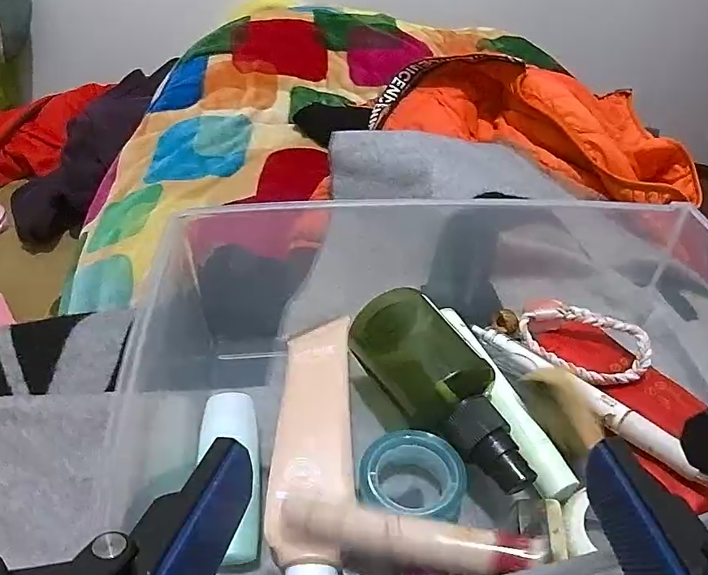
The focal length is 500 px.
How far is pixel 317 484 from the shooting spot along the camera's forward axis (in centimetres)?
16.8

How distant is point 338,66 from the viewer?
2.394 feet

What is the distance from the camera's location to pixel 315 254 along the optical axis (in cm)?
21.4

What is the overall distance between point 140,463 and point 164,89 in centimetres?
68.7

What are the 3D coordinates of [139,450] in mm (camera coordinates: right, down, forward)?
(-62, 45, 127)

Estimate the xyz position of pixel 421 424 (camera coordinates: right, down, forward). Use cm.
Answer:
(2.5, 5.1, 17.9)

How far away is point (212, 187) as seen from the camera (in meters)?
0.530

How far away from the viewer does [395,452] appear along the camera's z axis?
174 mm

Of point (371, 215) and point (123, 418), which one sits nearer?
point (123, 418)

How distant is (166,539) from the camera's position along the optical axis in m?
0.075

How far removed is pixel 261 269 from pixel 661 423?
0.611 ft

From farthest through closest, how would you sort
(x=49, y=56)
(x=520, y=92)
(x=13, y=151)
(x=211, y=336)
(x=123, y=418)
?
(x=49, y=56), (x=13, y=151), (x=520, y=92), (x=211, y=336), (x=123, y=418)

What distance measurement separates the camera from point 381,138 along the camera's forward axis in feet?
1.241

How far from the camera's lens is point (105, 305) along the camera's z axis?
43.0 centimetres

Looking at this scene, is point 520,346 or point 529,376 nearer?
point 529,376

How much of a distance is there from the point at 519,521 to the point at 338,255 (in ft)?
0.428

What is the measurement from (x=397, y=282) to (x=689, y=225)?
15.7cm

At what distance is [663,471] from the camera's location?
0.154 metres

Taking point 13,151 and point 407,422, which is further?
point 13,151

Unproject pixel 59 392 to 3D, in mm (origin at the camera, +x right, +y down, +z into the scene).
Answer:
(-149, 49, 215)

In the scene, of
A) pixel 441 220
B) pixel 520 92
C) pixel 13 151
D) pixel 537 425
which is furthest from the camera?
pixel 13 151

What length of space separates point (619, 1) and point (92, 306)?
1868 millimetres

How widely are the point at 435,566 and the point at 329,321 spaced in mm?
129
